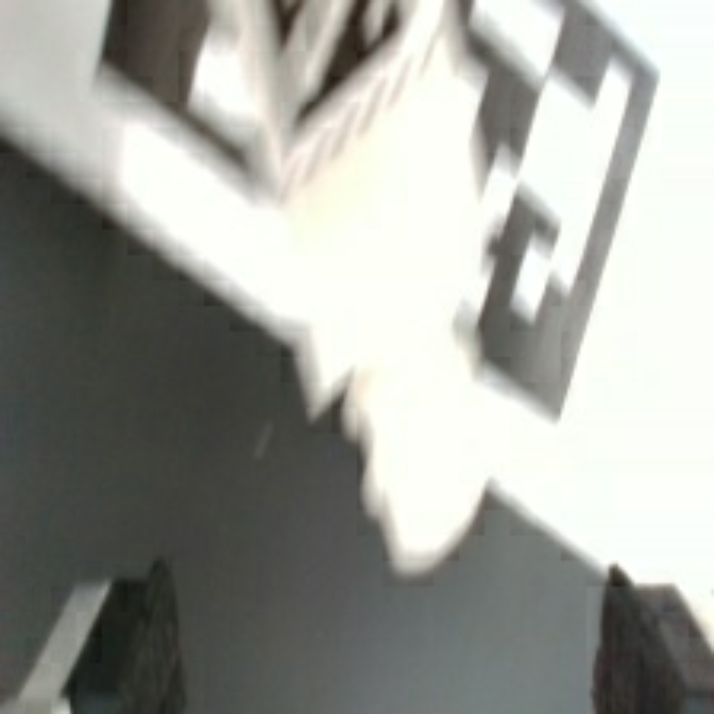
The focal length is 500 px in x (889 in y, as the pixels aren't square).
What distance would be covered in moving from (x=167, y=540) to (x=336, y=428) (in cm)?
4.0

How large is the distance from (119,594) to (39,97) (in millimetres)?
60

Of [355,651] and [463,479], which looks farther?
[355,651]

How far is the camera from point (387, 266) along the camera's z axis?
88mm

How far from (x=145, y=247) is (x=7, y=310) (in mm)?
29

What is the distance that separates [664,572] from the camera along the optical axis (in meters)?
0.126

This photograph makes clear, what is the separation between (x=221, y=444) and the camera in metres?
0.111

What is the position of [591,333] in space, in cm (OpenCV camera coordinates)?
(5.3, -0.2, 11.6)

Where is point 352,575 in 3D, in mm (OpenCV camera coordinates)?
(-2, 30, 118)

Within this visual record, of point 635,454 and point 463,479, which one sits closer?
point 463,479

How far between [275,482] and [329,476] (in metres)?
0.012

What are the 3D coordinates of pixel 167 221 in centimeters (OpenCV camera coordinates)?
(-4.0, -1.5, 10.4)

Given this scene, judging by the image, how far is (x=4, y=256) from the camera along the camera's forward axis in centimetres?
10.2

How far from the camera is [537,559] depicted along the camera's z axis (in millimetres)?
122

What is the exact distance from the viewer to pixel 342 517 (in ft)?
0.382

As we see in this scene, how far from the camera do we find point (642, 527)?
0.123 m

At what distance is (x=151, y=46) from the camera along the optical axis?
0.327 feet

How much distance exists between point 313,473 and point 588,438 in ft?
0.212

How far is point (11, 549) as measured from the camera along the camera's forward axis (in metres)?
0.110

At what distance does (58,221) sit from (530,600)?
0.380 ft
